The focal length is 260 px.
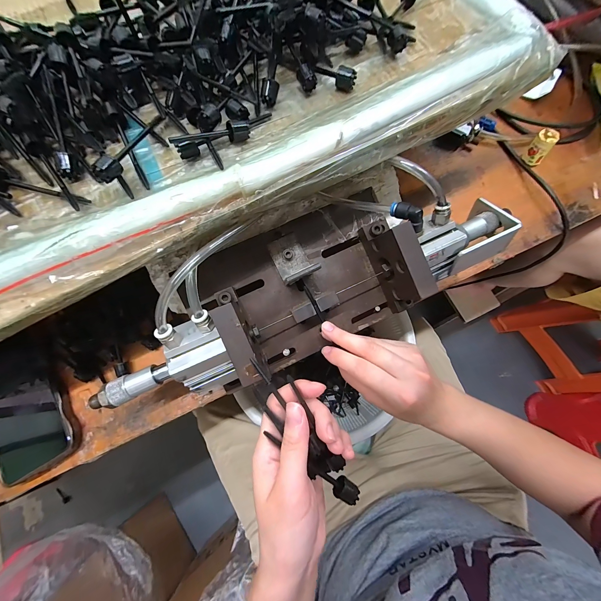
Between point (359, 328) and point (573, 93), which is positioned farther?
point (573, 93)

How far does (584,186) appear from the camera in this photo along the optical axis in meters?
0.373

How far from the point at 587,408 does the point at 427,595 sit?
1.044m

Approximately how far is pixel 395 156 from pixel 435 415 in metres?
0.248

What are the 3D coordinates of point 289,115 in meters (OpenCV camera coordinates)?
(-0.010, -0.168, 0.231)

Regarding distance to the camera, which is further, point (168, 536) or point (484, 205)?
point (168, 536)

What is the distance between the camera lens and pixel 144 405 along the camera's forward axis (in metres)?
0.299

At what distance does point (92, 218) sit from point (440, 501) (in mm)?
461

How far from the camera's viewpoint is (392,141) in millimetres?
222

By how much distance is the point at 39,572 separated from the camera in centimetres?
49.0

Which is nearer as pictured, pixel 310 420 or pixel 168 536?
pixel 310 420

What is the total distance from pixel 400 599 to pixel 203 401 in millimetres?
246

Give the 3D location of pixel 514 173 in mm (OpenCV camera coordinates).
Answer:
(314, -186, 374)

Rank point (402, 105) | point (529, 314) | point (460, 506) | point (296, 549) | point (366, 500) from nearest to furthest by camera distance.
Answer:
point (296, 549), point (402, 105), point (460, 506), point (366, 500), point (529, 314)

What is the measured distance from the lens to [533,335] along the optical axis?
3.049 ft

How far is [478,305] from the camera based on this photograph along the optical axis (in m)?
0.870

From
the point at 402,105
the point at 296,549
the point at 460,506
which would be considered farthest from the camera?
the point at 460,506

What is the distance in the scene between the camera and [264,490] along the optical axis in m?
0.177

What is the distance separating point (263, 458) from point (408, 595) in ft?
0.544

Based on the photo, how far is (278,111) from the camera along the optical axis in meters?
0.232

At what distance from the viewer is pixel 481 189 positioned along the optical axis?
36.7cm

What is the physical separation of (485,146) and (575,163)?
5.37 inches

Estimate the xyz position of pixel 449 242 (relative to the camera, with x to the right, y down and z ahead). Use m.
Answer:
(0.141, -0.055, 0.241)
